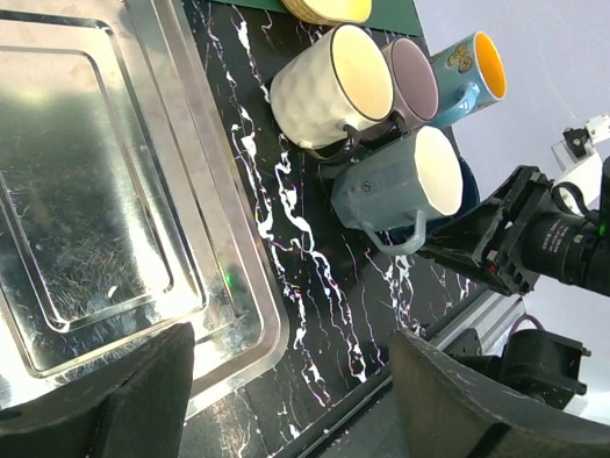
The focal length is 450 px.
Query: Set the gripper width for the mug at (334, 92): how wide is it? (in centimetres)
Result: 11.4 centimetres
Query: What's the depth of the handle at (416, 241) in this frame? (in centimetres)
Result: Somewhere near 39.0 centimetres.
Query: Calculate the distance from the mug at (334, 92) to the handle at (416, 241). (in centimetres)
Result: About 14.2 centimetres apart.
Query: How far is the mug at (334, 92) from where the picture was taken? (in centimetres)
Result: 37.3 centimetres, roughly.
